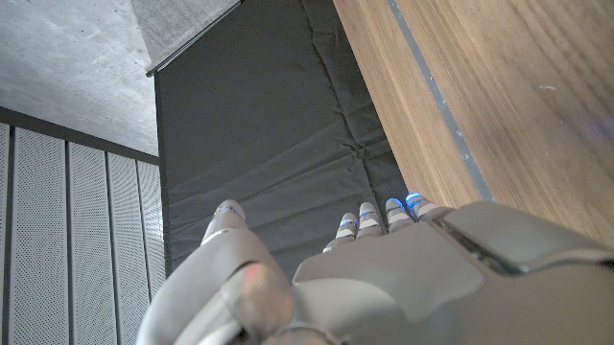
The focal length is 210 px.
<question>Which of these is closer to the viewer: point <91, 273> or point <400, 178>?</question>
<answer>point <400, 178></answer>
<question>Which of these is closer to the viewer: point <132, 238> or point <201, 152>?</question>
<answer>point <201, 152></answer>
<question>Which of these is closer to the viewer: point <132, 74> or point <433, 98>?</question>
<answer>point <433, 98></answer>
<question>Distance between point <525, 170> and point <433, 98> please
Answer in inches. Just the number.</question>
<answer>4.8</answer>
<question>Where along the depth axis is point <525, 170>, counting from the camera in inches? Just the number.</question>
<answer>6.0</answer>
